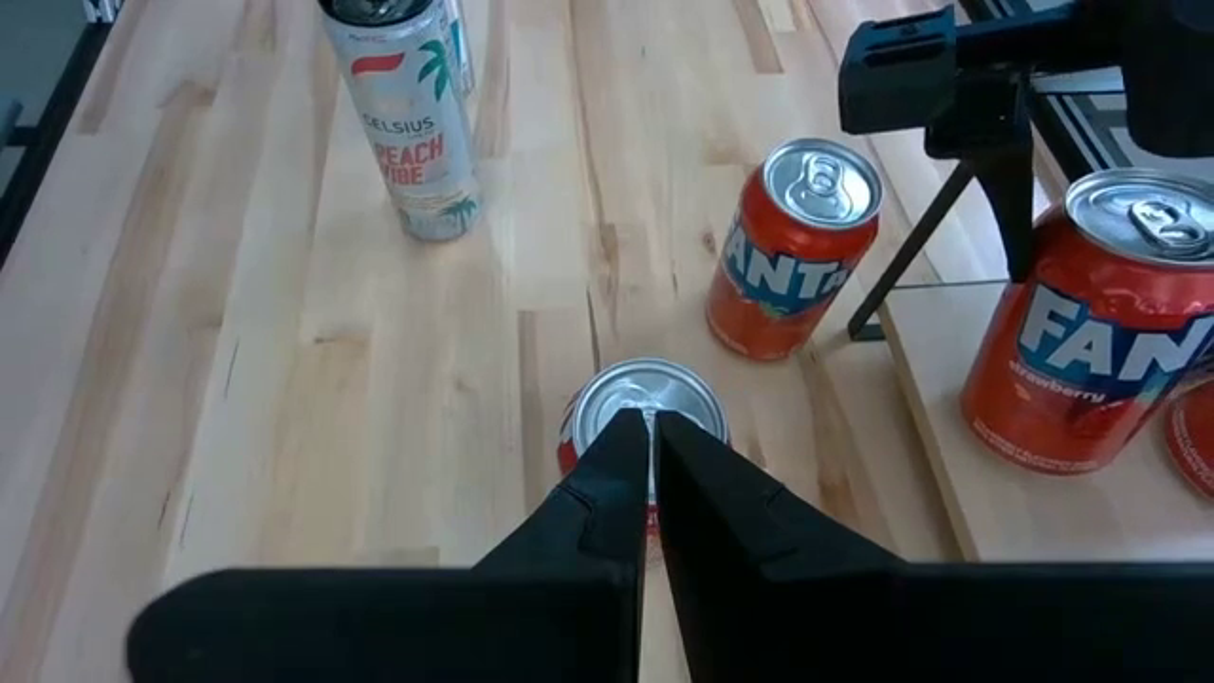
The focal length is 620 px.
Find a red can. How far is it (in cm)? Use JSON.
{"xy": [1097, 334], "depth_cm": 21.5}
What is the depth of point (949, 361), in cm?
32.1
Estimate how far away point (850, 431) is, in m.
0.348
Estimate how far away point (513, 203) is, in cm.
42.1
